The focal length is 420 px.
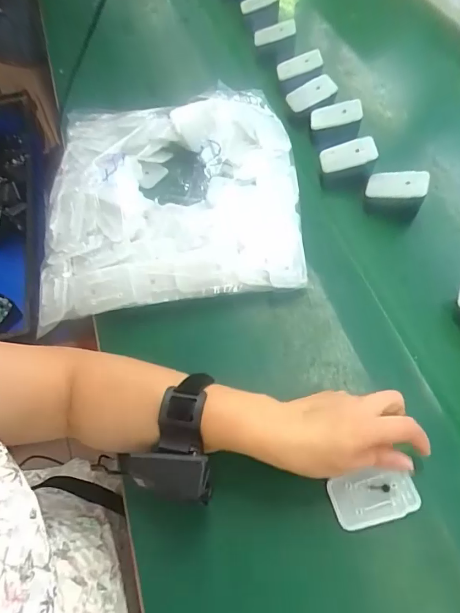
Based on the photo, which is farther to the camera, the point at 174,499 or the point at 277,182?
the point at 277,182

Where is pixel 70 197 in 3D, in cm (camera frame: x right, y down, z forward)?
(-17.9, -12.3, 47.5)

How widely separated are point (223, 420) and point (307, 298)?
17.9 cm

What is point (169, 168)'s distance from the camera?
1.798ft

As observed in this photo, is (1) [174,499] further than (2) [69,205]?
No

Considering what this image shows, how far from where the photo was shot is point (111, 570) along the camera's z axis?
0.383 m

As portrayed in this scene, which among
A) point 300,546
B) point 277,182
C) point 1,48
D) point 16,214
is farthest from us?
point 1,48

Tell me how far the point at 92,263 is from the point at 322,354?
257mm

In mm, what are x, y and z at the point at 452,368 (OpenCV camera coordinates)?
(219, 61, 414)

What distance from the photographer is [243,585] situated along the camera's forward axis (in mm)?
332

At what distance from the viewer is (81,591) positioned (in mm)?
345

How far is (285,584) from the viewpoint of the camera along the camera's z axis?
0.330 metres

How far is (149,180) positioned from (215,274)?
0.187 m

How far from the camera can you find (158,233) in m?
0.466

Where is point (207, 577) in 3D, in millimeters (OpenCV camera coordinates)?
(-18, 215, 334)

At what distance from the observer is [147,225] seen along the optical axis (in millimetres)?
474

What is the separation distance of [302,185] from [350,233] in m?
0.099

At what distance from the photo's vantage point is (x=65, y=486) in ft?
1.445

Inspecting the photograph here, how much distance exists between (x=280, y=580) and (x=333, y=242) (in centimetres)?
36.9

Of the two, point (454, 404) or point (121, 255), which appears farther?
point (121, 255)

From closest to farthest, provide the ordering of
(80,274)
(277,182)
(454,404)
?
(454,404) < (80,274) < (277,182)

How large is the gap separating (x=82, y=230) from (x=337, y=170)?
1.055ft

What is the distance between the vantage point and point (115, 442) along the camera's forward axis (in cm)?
35.3
